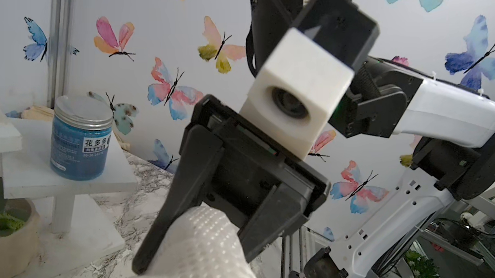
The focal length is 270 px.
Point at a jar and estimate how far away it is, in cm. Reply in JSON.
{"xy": [82, 123], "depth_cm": 31.7}
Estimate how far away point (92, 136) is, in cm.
32.9
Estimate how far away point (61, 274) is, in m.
0.416
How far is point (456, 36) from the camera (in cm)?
55.8
